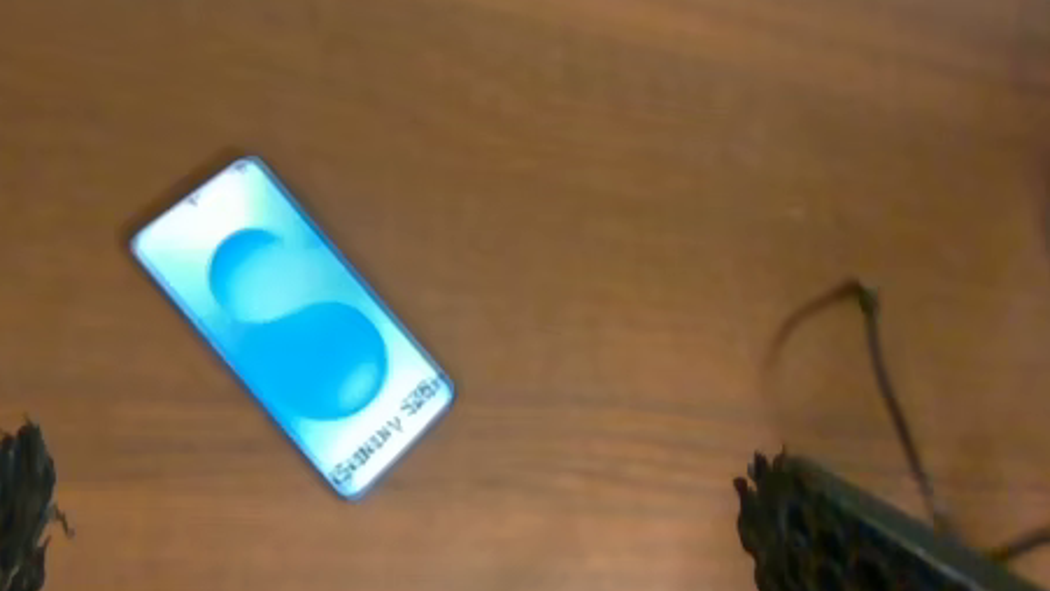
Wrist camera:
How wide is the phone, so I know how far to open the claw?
7.3 cm
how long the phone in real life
15.8 cm
